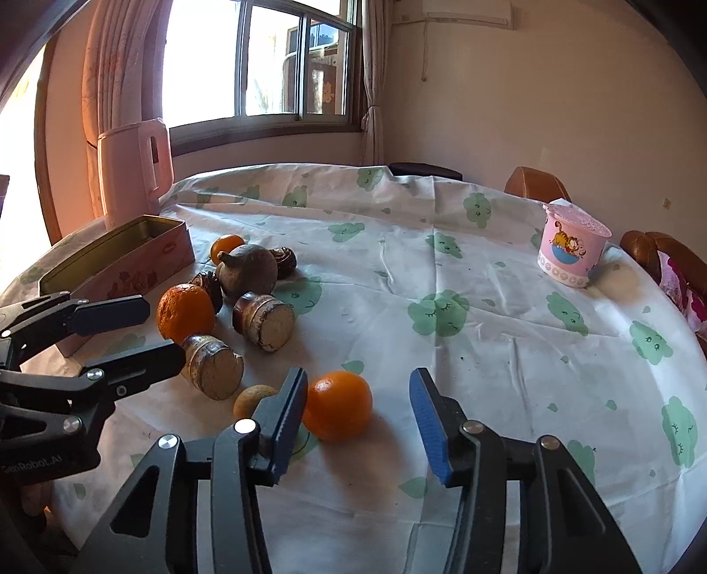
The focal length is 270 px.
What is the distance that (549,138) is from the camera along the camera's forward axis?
4.819 feet

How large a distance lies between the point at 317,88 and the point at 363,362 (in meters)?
2.146

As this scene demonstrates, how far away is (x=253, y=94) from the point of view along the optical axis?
3.880 feet

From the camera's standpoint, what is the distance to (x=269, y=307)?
0.528 ft

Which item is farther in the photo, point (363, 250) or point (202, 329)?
point (363, 250)

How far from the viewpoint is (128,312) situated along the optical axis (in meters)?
0.121

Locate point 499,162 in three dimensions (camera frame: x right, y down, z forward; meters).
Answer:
(1.203, -1.192, 1.826)

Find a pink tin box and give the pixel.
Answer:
(119, 261)

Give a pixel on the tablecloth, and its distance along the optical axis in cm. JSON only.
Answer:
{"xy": [442, 265], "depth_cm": 26.8}

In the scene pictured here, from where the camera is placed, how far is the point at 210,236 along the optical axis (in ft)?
1.055

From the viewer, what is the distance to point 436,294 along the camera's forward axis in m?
0.224

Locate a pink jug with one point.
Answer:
(133, 172)

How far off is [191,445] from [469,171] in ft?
8.210

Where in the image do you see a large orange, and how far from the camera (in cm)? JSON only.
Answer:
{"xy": [186, 312], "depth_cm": 14.9}

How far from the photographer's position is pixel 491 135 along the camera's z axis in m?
1.741

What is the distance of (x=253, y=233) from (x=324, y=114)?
6.378ft

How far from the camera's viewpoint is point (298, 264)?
10.37 inches

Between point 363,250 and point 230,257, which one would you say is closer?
point 230,257

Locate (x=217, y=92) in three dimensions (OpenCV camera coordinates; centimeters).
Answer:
(-75.7, -115.8, 98.9)

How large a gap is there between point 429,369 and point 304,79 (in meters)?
2.040

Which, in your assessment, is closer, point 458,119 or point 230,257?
point 230,257

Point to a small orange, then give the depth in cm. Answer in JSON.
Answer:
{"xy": [338, 412], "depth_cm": 11.3}

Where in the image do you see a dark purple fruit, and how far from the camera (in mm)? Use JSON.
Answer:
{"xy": [248, 270], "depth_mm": 186}
